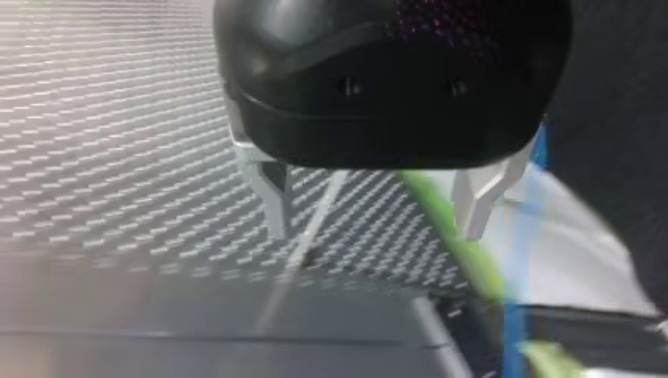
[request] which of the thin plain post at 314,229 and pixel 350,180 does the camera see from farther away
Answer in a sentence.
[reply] Ranking the thin plain post at 314,229 and pixel 350,180 by depth, the farther comes out as pixel 350,180.
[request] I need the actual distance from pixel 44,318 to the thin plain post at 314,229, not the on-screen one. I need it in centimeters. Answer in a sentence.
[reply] distance from pixel 44,318 to the thin plain post at 314,229 is roughly 18.2 cm
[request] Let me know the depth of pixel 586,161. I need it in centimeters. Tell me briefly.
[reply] Pixel 586,161 lies at roughly 87.0 cm from the camera.
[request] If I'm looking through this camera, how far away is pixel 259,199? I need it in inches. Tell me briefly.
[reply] Looking through the camera, pixel 259,199 is about 16.7 in away.
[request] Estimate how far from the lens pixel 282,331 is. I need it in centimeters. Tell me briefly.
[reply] The camera sees pixel 282,331 at a depth of 32.1 cm.
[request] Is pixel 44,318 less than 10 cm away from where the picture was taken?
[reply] no
